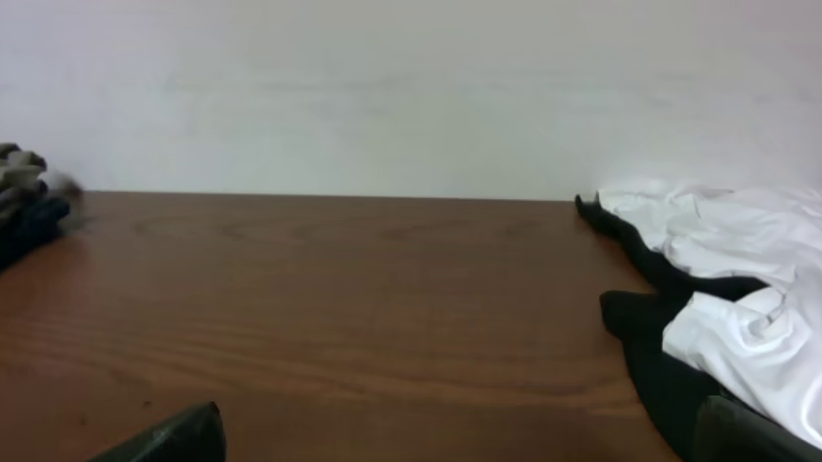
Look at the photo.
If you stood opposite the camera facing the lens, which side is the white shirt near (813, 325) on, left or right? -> left
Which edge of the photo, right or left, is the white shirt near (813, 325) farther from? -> left
